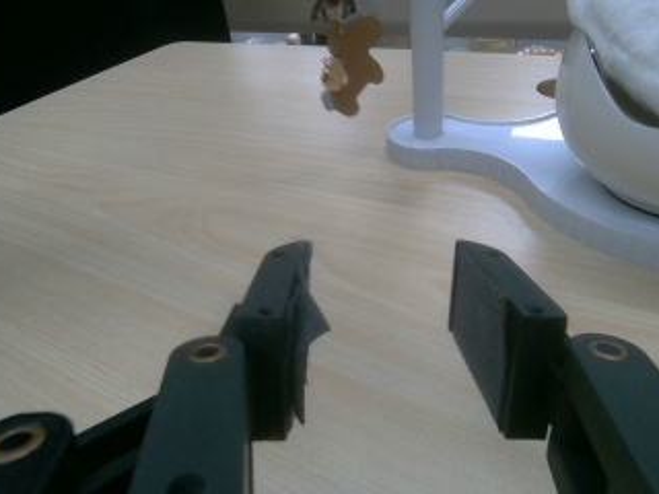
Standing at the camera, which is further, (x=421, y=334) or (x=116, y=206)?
(x=116, y=206)

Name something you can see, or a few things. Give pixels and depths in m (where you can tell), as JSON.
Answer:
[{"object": "post", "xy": [429, 62], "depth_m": 0.273}, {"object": "gingerbread-looking charm", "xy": [349, 64]}]

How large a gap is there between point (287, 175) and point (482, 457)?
0.22m

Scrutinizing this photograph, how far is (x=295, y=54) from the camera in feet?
1.77

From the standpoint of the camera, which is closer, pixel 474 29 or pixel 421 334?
pixel 421 334

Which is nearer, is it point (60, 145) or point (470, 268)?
point (470, 268)

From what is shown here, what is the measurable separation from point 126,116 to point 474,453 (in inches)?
17.29

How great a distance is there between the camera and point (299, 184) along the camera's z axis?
0.30 m

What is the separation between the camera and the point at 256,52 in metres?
0.56

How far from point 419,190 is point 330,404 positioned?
0.506 feet

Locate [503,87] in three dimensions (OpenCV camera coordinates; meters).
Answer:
(0.153, -0.140, 0.387)

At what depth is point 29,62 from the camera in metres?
0.71

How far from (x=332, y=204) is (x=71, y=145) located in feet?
0.92

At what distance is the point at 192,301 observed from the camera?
23.1 centimetres

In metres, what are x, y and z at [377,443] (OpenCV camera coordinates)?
(0.017, 0.070, 0.159)

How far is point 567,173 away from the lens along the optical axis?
0.801 feet

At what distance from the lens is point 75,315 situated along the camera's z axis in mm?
235

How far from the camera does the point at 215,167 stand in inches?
13.43
